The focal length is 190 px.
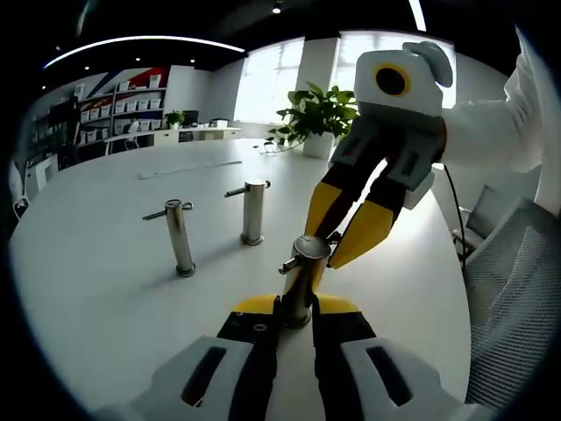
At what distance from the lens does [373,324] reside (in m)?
0.117

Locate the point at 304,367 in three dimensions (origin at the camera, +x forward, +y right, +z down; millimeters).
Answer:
(84, 8, 93)

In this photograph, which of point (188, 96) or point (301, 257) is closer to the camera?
point (301, 257)

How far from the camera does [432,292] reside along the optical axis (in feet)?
0.489

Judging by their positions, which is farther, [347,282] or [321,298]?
[347,282]

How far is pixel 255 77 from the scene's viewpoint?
3210 mm

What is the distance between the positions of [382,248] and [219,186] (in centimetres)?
28.5

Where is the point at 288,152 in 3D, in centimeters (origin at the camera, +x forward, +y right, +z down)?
(82.8, -1.5, -28.5)

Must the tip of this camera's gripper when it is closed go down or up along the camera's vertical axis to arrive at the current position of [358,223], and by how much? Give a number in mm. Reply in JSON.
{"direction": "up", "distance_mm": 53}

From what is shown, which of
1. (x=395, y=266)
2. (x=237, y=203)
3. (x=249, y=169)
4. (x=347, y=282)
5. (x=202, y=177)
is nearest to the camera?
(x=347, y=282)

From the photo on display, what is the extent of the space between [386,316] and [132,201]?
1.181 feet

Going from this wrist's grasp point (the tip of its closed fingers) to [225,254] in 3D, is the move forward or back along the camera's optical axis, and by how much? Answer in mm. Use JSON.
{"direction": "forward", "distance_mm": 51}

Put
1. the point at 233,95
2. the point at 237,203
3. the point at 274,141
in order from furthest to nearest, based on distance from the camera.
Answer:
the point at 233,95 → the point at 274,141 → the point at 237,203

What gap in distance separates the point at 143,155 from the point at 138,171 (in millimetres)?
252

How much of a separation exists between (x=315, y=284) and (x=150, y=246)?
0.166 m

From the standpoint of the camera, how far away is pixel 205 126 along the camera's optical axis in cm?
314.2

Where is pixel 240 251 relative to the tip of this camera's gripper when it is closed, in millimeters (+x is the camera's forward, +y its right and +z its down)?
(60, -54, -22)

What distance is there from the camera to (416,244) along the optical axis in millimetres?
242

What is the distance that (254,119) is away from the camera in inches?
137.56

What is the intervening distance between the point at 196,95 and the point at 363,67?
6013mm

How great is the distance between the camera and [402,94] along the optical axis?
9.7cm

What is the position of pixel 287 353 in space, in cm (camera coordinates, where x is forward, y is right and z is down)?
(9.2, -0.3, 8.7)

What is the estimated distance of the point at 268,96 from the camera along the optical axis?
10.233 ft

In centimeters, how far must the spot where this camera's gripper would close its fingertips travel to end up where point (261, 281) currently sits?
4.2

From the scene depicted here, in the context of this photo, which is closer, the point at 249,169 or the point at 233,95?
the point at 249,169

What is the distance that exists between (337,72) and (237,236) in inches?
115.96

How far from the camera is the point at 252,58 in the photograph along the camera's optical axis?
3.138 metres
